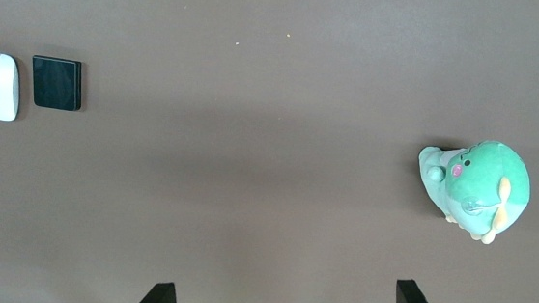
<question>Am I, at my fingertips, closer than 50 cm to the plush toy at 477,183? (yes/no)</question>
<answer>Yes.</answer>
